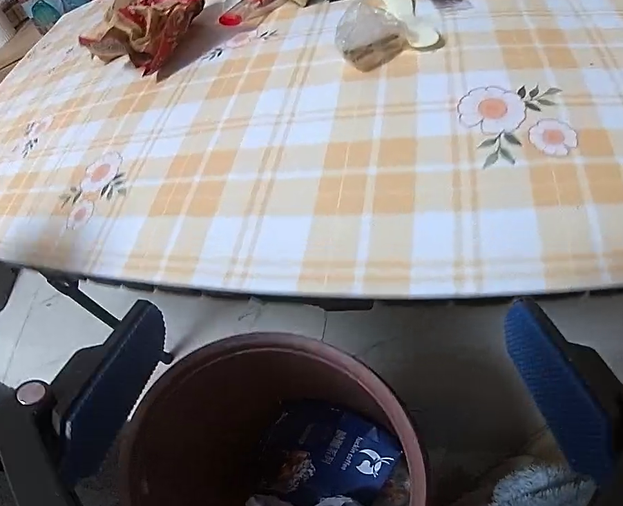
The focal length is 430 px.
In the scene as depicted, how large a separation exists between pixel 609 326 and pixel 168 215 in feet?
2.150

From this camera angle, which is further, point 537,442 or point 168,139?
point 537,442

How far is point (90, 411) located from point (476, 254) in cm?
15.3

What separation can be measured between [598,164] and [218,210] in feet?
0.658

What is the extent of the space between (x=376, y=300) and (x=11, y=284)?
4.031 feet

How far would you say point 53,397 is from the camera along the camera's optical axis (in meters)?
0.071

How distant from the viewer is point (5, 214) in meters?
0.307

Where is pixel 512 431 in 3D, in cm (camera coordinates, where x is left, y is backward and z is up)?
(-28.4, -53.7, -27.4)

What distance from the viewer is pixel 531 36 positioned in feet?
0.761

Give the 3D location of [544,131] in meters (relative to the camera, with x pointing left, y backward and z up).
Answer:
(-0.122, -0.192, 0.060)

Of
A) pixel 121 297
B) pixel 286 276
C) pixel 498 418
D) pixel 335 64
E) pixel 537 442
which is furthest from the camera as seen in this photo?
pixel 121 297

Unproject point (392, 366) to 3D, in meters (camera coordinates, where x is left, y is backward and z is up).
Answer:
(-0.125, -0.649, -0.181)

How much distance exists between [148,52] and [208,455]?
0.406 m

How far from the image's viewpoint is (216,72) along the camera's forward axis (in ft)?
1.022

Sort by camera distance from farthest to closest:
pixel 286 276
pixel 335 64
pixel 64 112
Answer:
pixel 64 112 > pixel 335 64 > pixel 286 276

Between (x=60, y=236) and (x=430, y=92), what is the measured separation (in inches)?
10.38

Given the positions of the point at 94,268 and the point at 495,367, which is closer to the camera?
the point at 94,268

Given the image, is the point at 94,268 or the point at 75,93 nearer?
the point at 94,268

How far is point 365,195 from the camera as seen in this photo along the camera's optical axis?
8.07 inches

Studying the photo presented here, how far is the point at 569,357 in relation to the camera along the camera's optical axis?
0.256ft

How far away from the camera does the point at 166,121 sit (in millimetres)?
293

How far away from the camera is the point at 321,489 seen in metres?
0.443

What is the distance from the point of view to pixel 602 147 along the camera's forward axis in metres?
0.174
